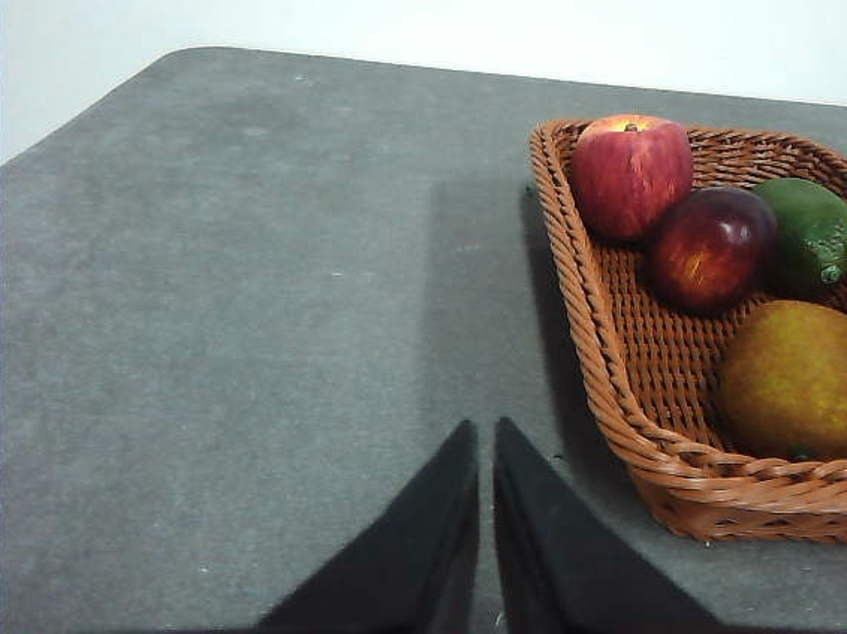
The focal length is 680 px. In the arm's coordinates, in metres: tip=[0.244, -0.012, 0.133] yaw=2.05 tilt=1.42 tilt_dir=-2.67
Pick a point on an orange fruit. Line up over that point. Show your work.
Orange fruit: at (801, 379)
Where the gripper would land: below the picture
Error right in the picture ≈ 0.120 m
Error up in the picture ≈ 0.107 m
Picture right, in the arm's axes = (cos(yaw), sin(yaw)) = (cos(2.05), sin(2.05)) = (-0.461, 0.887)
Picture up, in the arm's axes = (-sin(yaw), cos(yaw)) = (-0.887, -0.461)
Move = error right · picture right + error up · picture up = 0.120 · (-0.461, 0.887) + 0.107 · (-0.887, -0.461) = (-0.150, 0.057) m
Target = tip + move = (0.244, -0.012) + (-0.150, 0.057) = (0.094, 0.045) m
Length of the move = √((-0.150)² + 0.057²) = 0.160 m
Lined up already (within 0.02 m)? 0.160 ≥ 0.02, so no
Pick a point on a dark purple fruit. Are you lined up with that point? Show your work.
Dark purple fruit: at (711, 247)
Where the gripper would land: below the picture
Error right in the picture ≈ 0.110 m
Error up in the picture ≈ 0.196 m
Picture right, in the arm's axes = (cos(yaw), sin(yaw)) = (cos(2.05), sin(2.05)) = (-0.461, 0.887)
Picture up, in the arm's axes = (-sin(yaw), cos(yaw)) = (-0.887, -0.461)
Move = error right · picture right + error up · picture up = 0.110 · (-0.461, 0.887) + 0.196 · (-0.887, -0.461) = (-0.225, 0.007) m
Target = tip + move = (0.244, -0.012) + (-0.225, 0.007) = (0.019, -0.005) m
Length of the move = √((-0.225)² + 0.007²) = 0.225 m
Lined up (within 0.02 m)? 0.225 ≥ 0.02, so no
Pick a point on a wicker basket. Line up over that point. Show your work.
Wicker basket: at (626, 411)
Where the gripper would land: below the picture
Error right in the picture ≈ 0.048 m
Error up in the picture ≈ 0.074 m
Picture right, in the arm's axes = (cos(yaw), sin(yaw)) = (cos(2.05), sin(2.05)) = (-0.461, 0.887)
Picture up, in the arm's axes = (-sin(yaw), cos(yaw)) = (-0.887, -0.461)
Move = error right · picture right + error up · picture up = 0.048 · (-0.461, 0.887) + 0.074 · (-0.887, -0.461) = (-0.088, 0.008) m
Target = tip + move = (0.244, -0.012) + (-0.088, 0.008) = (0.156, -0.004) m
Length of the move = √((-0.088)² + 0.008²) = 0.088 m
Lined up already (within 0.02 m)? 0.088 ≥ 0.02, so no
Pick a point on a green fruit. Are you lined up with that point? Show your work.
Green fruit: at (808, 234)
Where the gripper would land: below the picture
Error right in the picture ≈ 0.167 m
Error up in the picture ≈ 0.220 m
Picture right, in the arm's axes = (cos(yaw), sin(yaw)) = (cos(2.05), sin(2.05)) = (-0.461, 0.887)
Picture up, in the arm's axes = (-sin(yaw), cos(yaw)) = (-0.887, -0.461)
Move = error right · picture right + error up · picture up = 0.167 · (-0.461, 0.887) + 0.220 · (-0.887, -0.461) = (-0.272, 0.047) m
Target = tip + move = (0.244, -0.012) + (-0.272, 0.047) = (-0.028, 0.035) m
Length of the move = √((-0.272)² + 0.047²) = 0.276 m
Lined up (within 0.02 m)? 0.276 ≥ 0.02, so no
